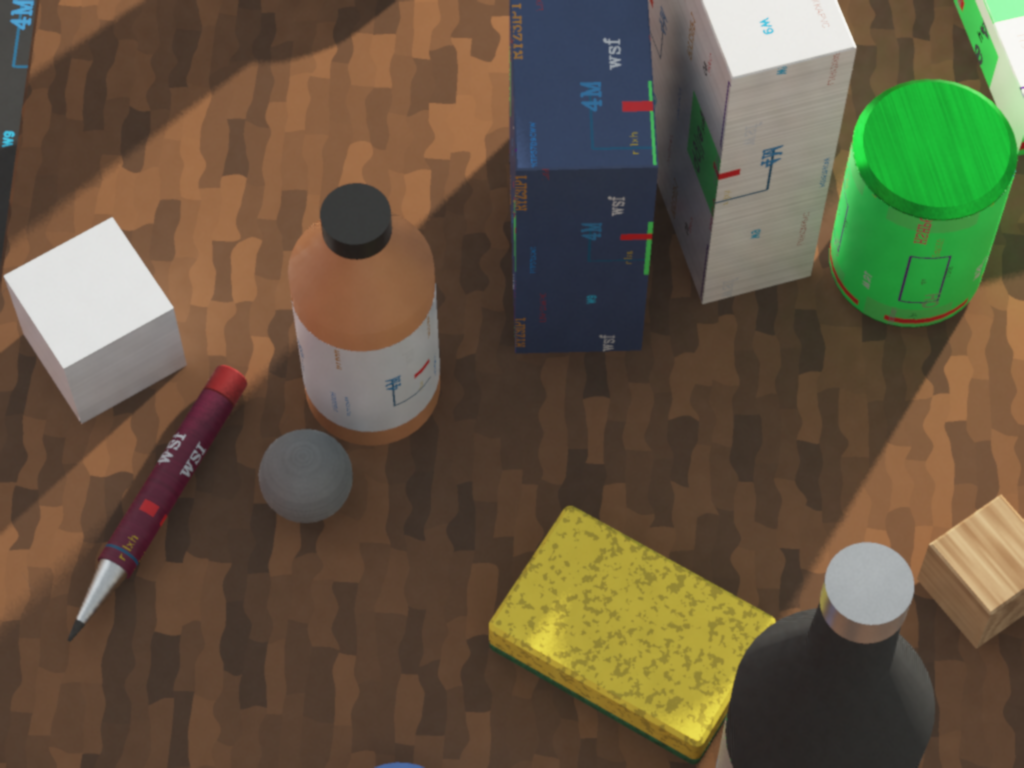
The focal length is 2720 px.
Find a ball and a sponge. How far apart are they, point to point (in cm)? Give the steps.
Ball: at (305, 476), depth ≈ 122.0 cm
Sponge: at (627, 633), depth ≈ 120.1 cm
Gap in the image plane ≈ 15.9 cm
Depth gap = 122.0 - 120.1 = 1.9 cm
Distance = √(gap in the image plane² + depth gap²) = √(15.9² + 1.9²) = 16.0 cm
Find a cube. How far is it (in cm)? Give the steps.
Position in the image: (96, 319)
Edge pixels: (57, 247), (137, 391)
Size in the image = √((137 - 57)² + (391 - 247)²) = 165 px
Actual size ≈ 7.8 cm
Distance = focal length · actual size / size in the image = 2720 · 7.8 / 165 = 128.6 cm
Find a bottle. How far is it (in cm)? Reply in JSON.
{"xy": [835, 677], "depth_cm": 95.6}
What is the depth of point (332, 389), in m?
1.229
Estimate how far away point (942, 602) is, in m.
1.229
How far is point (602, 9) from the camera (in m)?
1.180
